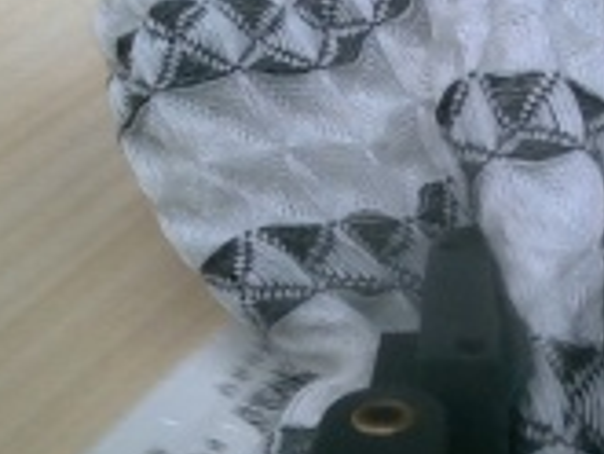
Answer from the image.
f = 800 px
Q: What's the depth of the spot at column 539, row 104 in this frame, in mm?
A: Its depth is about 84 millimetres.
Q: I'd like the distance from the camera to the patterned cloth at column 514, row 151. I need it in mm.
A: About 84 millimetres.
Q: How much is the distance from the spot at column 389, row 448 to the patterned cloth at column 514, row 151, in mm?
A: roughly 36 millimetres
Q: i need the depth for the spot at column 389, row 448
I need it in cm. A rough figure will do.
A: The camera is 6 centimetres from the spot at column 389, row 448.
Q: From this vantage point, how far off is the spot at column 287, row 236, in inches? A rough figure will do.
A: Depth: 4 inches.
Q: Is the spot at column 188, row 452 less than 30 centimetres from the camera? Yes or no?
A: Yes
